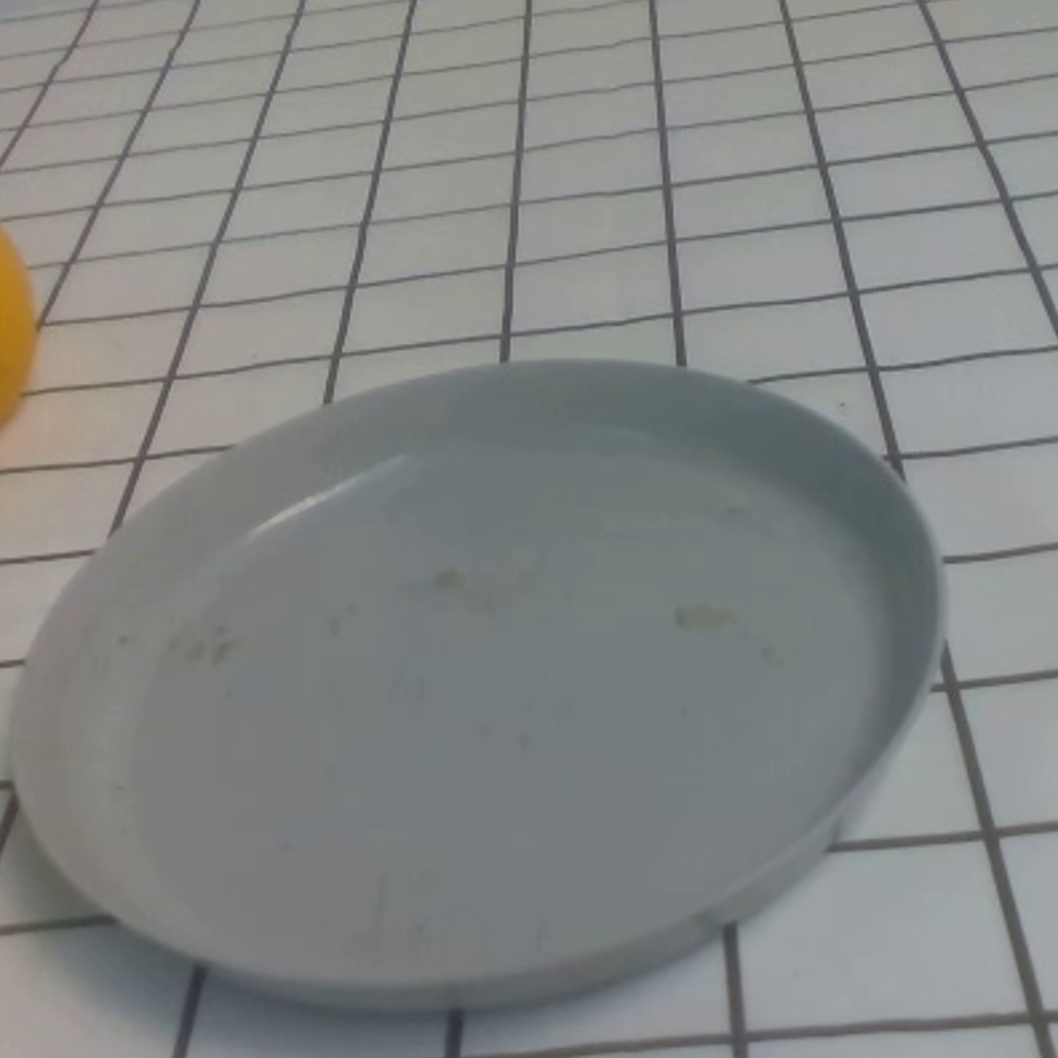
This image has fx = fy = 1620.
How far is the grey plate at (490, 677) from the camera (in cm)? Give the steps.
Real span ~ 19.6 cm
Edges: (20, 685), (928, 685)
Span in pixels = 928 - 20 = 908 px
Distance = focal length * real span / span in pixels = 1620 * 19.6 / 908 = 35.0 cm
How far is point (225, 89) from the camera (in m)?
0.681
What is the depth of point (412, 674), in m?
0.369
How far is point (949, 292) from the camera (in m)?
0.481
